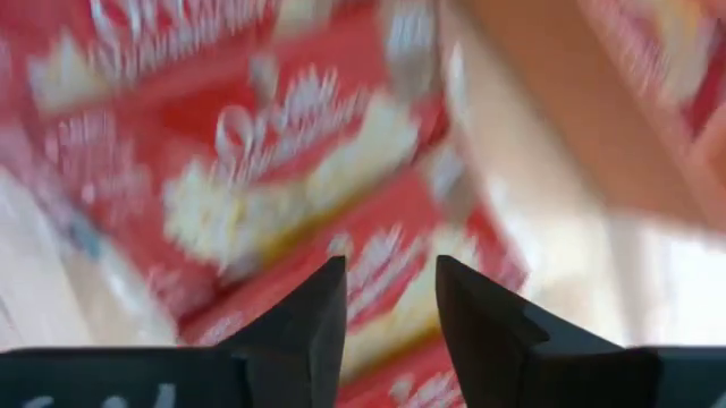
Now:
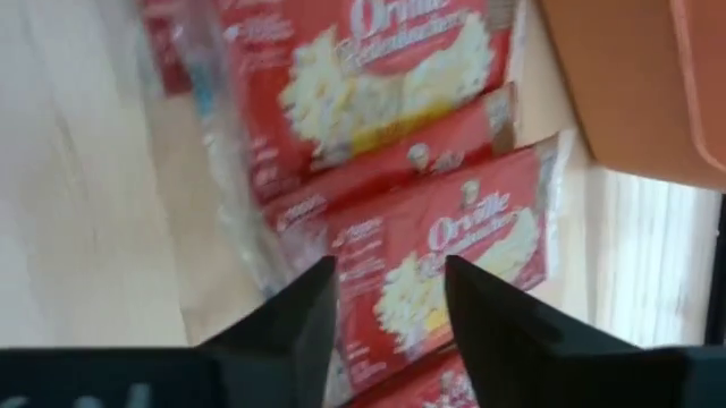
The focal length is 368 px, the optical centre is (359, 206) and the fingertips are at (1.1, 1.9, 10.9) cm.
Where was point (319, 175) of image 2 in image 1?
[233, 289]
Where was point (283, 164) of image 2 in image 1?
[188, 286]
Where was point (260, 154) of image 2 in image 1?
[160, 283]
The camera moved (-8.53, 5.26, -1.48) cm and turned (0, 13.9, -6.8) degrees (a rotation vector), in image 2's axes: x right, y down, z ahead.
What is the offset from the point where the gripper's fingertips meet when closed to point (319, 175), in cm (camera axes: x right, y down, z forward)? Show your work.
In image 1: (233, 289)
Lens distortion: small
With the camera's turn undone = (233, 289) rotated by (0, -13.9, 6.8) degrees = (111, 276)
Disparity in x = 111 - 319 = -208 px
Pixels from centre = 111 - 359 = -248 px
Depth = (focal length · move right - pixels from centre · move ahead) / disparity = (368 · (-8.53) - (-248) · (-1.48)) / (-208) = (-3139.04 - 367.04) / (-208) = -3506.08 / (-208) = 16.9 cm
Right of the camera = (x - centre x) · depth / focal length = (319 - 359) · 16.9 / 368 = -1.8 cm
Down from the camera = (y - centre y) · depth / focal length = (175 - 206) · 16.9 / 368 = -1.4 cm
Offset = (right, down, depth) - fingertips = (-1.8, -1.4, 16.9) - (1.1, 1.9, 10.9) = (-2.9, -3.3, 6.0) cm
Between the fingers? no
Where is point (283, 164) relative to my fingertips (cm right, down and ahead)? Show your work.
In image 1: (188, 286)
Lens distortion: small
With the camera's turn undone = (188, 286) rotated by (0, -13.9, 6.8) degrees = (53, 269)
Disparity in x = 53 - 283 = -230 px
Pixels from centre = 53 - 359 = -306 px
Depth = (focal length · move right - pixels from centre · move ahead) / disparity = (368 · (-8.53) - (-306) · (-1.48)) / (-230) = (-3139.04 - 452.88) / (-230) = -3591.92 / (-230) = 15.6 cm
Right of the camera = (x - centre x) · depth / focal length = (283 - 359) · 15.6 / 368 = -3.2 cm
Down from the camera = (y - centre y) · depth / focal length = (164 - 206) · 15.6 / 368 = -1.8 cm
Offset = (right, down, depth) - fingertips = (-3.2, -1.8, 15.6) - (1.1, 1.9, 10.9) = (-4.3, -3.7, 4.7) cm
Between the fingers? no
